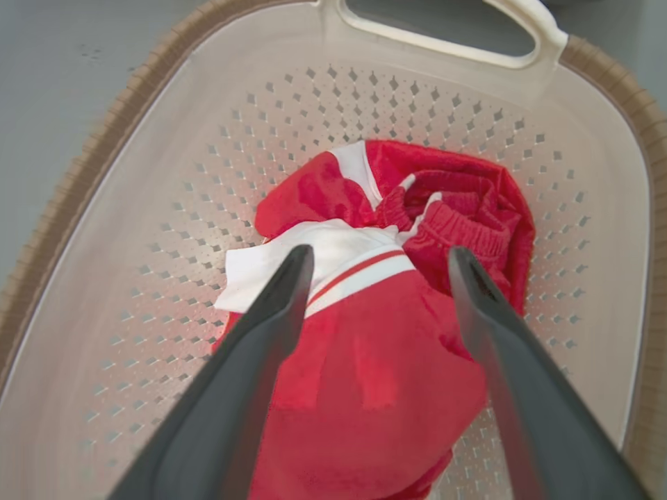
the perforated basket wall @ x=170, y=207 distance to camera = 187 mm.
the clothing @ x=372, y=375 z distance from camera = 161 mm.
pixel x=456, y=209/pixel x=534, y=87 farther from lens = Pixel x=456, y=209.
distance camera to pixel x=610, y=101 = 132 mm.
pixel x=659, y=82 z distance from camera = 278 mm.
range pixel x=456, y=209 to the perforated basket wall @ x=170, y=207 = 162 mm.
